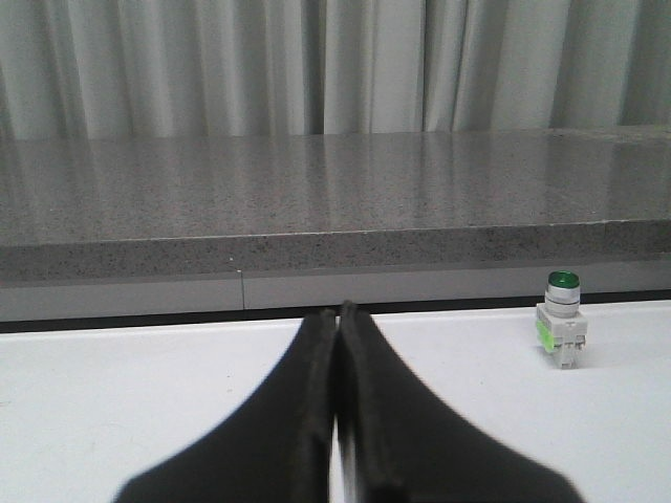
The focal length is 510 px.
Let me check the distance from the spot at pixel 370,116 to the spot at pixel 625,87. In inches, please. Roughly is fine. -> Close to 22 inches.
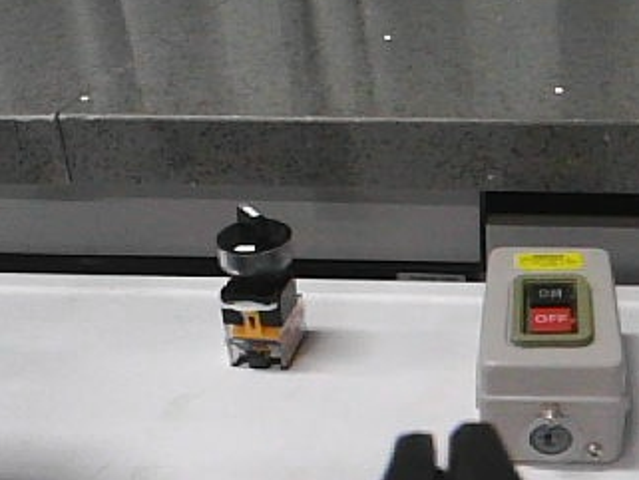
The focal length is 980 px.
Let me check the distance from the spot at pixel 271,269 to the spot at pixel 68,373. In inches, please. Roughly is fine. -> Close to 5 inches.
